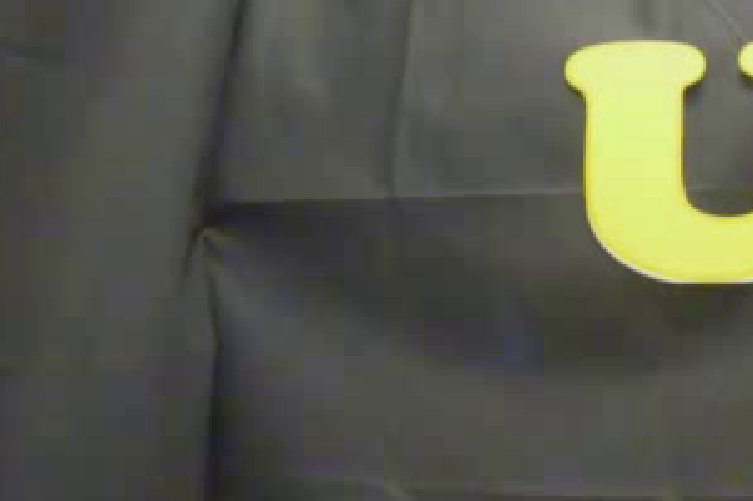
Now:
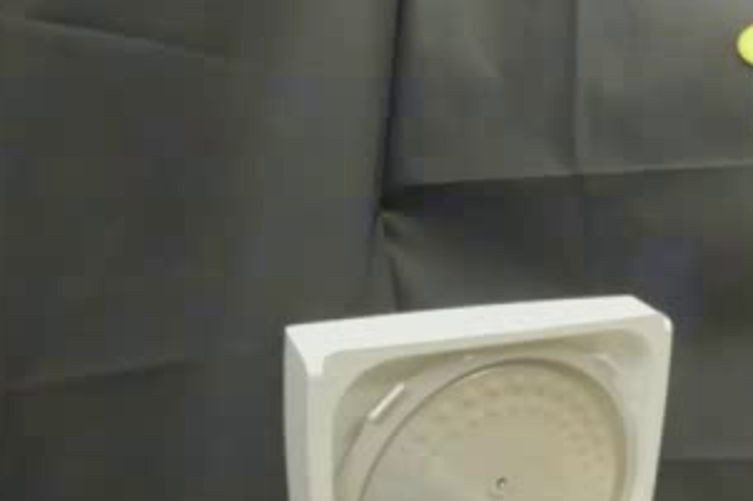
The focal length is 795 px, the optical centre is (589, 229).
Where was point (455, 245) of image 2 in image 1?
[276, 265]
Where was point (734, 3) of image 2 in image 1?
[568, 26]
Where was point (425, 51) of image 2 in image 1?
[260, 65]
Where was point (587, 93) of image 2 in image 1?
[410, 114]
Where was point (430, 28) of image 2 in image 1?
[267, 43]
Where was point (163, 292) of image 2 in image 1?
out of view
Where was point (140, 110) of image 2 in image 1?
out of view
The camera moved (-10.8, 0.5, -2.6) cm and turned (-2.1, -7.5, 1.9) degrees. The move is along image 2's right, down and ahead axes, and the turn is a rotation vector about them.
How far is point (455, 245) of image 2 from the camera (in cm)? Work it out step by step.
In image 1: (276, 265)
Lens distortion: too large to triangulate
Depth by eye ≈ 111.6 cm
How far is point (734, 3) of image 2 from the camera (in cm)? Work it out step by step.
In image 1: (568, 26)
Lens distortion: too large to triangulate
Depth by eye ≈ 102.7 cm
